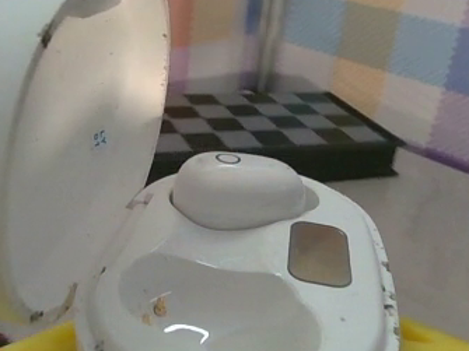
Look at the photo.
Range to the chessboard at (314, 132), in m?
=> ~0.640 meters.
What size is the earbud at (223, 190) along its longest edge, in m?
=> ~0.020 meters.
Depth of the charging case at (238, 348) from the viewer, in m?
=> ~0.061 meters.
